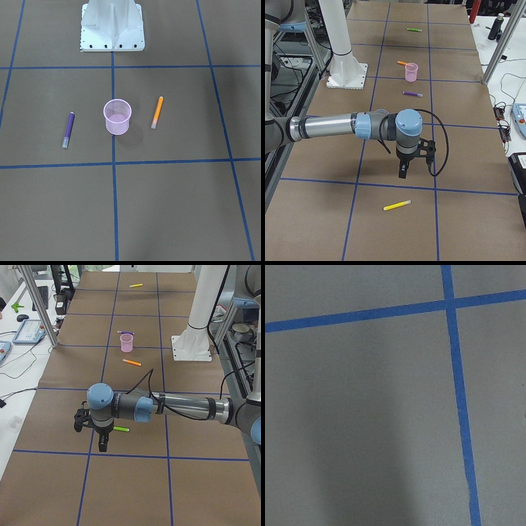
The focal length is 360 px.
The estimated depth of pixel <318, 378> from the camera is 388 mm.
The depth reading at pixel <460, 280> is 362 mm.
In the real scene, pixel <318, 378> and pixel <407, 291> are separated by 129 mm, point to point.
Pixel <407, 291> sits 370 mm from the camera.
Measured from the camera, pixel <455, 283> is 363 mm away.
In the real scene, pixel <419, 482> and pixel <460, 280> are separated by 213 mm, point to point.
